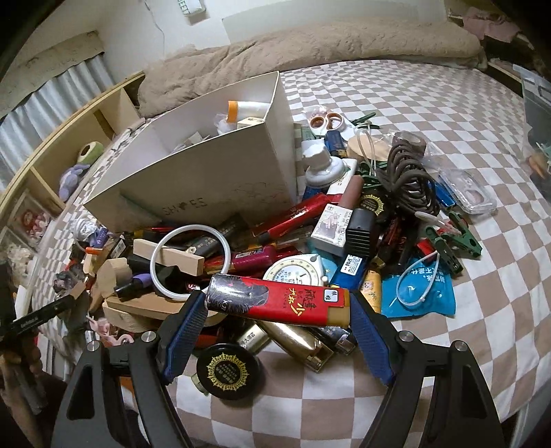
### Compute the depth of the surface at <399, 234> in camera coordinates. In meters, please. Leave out the unit.
0.168

### The surface at <268, 213> from the surface at <356, 362>, distance, in meters? Leave out the unit.
0.169

### which is deeper the surface at <191, 382> or the surface at <268, 213>
surface at <268, 213>

### camera to the surface at <212, 339> distance pls
In meters, please. Leave out the unit.
0.159

### What's the depth of the surface at <314, 143> in this frame, in meters? Leave out the unit.
0.281

### distance from the surface at <399, 234> to the surface at <153, 265>, in meters? Leave out the unit.
0.232

### Length of the straight line joining the surface at <314, 143> and the surface at <212, 339>, in meters? Leave out the unit.
0.274

